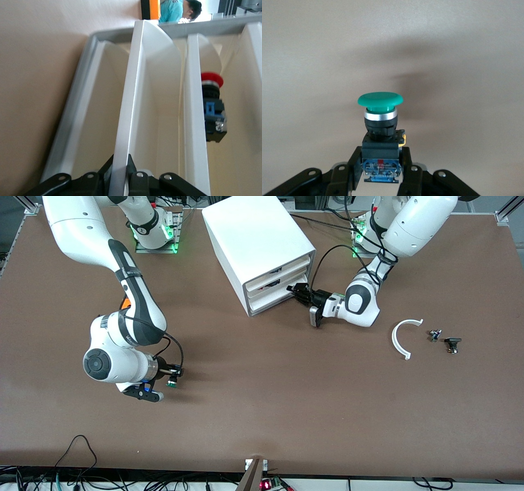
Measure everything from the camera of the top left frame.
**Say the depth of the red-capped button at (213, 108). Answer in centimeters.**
about 17.1 centimeters

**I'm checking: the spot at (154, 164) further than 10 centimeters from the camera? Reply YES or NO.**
YES

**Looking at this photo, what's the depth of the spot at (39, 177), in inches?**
about 6.5 inches

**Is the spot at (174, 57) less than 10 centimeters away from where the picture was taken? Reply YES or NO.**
NO

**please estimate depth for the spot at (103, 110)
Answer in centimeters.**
about 24.4 centimeters

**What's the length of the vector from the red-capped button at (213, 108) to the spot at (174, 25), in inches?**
about 4.9 inches

